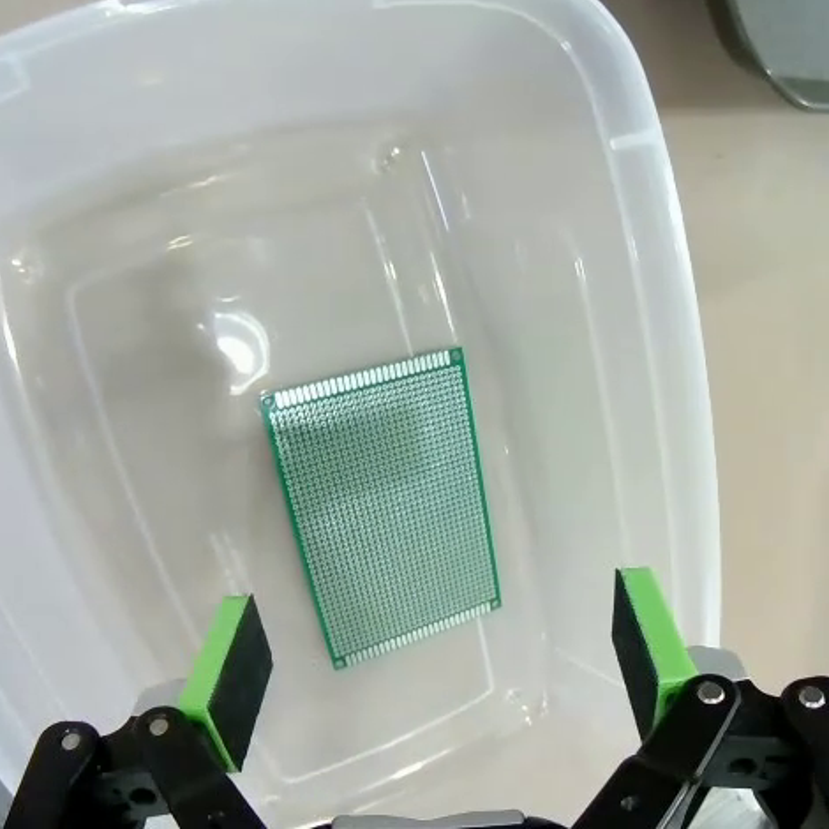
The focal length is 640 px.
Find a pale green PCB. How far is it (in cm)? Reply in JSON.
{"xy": [374, 445], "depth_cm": 24.6}
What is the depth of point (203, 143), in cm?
20.0
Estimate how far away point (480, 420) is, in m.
0.263
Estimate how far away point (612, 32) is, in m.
0.134
